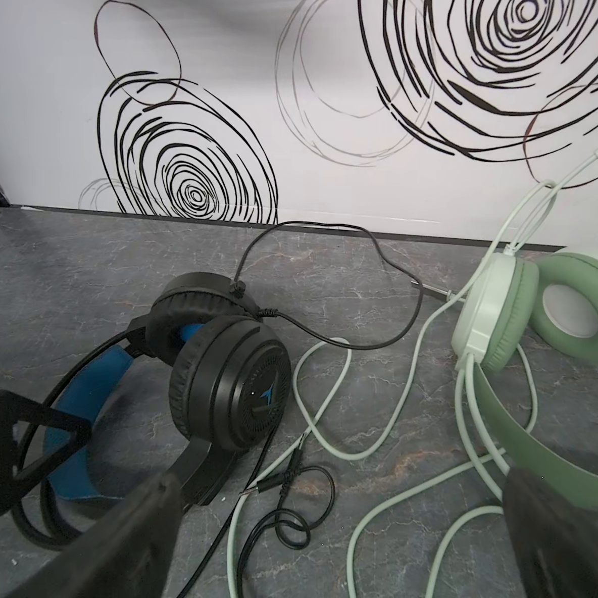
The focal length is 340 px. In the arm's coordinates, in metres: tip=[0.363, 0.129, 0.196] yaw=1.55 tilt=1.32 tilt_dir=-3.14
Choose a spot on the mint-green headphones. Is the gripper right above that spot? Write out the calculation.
Mint-green headphones: at (579, 296)
Going straight down, the gripper lands: below the image
Error right in the image ~ 0.205 m
Error up in the image ~ 0.182 m
Image right, in the arm's axes = (cos(yaw), sin(yaw)) = (cos(1.55), sin(1.55)) = (0.021, 1.000)
Image up, in the arm's axes = (-sin(yaw), cos(yaw)) = (-1.000, 0.021)
Move = error right * image right + error up * image up = 0.205 * (0.021, 1.000) + 0.182 * (-1.000, 0.021) = (-0.178, 0.209) m
Target = tip + move = (0.363, 0.129) + (-0.178, 0.209) = (0.185, 0.338) m
Distance to move = sqrt((-0.178)**2 + 0.209**2) = 0.275 m
Lined up (within 0.02 m)? 0.275 >= 0.02, so no
